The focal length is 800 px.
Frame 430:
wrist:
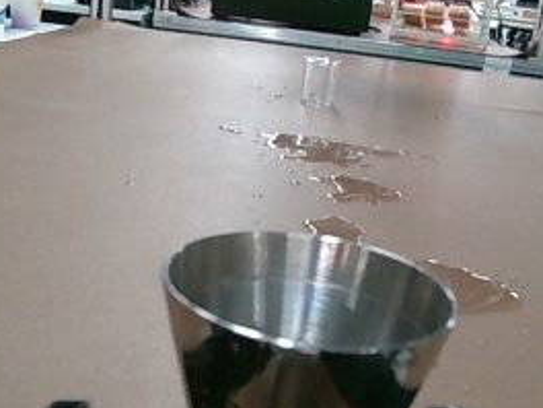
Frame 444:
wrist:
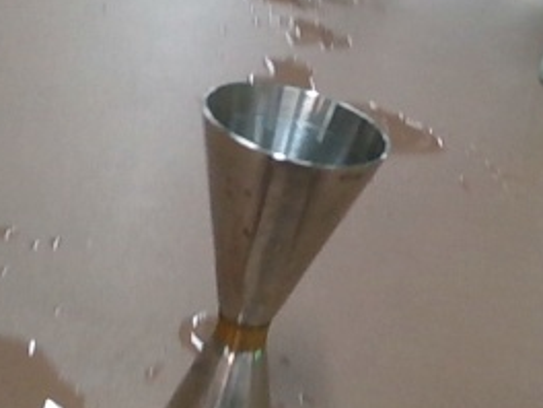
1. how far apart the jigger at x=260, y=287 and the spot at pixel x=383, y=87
16.9 inches.
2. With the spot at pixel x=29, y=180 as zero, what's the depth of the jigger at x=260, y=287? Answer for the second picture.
-6.4 inches.
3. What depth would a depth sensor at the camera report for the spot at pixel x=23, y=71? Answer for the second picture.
19.1 inches.
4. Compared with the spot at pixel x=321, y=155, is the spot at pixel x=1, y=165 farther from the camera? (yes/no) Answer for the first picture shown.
No.
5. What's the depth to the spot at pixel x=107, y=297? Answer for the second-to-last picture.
15.6 inches.
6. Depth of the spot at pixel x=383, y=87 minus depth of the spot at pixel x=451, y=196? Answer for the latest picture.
5.9 inches.
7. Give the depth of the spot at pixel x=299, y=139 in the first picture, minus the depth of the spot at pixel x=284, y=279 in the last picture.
24.0 inches.
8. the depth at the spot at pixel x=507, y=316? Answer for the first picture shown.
17.0 inches.
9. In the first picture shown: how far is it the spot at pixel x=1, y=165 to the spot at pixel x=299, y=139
12.6 inches.
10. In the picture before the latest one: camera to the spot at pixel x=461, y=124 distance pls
40.7 inches.
